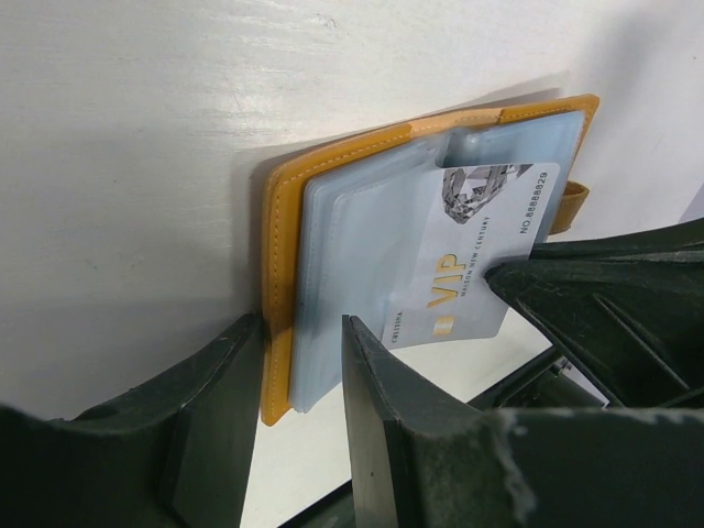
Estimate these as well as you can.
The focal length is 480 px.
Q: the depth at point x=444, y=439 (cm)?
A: 4.0 centimetres, roughly.
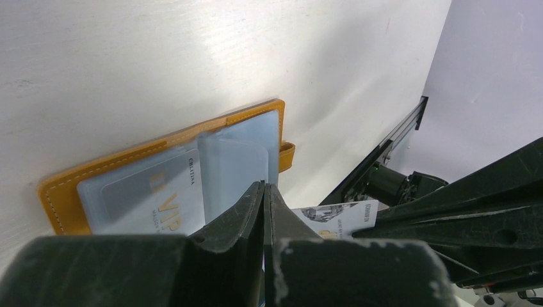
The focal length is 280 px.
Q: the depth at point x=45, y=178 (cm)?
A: 11.4 centimetres, roughly.
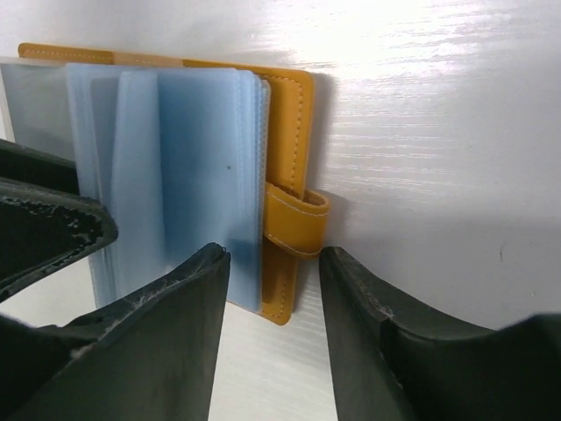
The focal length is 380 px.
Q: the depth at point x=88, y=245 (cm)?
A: 12.3 centimetres, roughly.
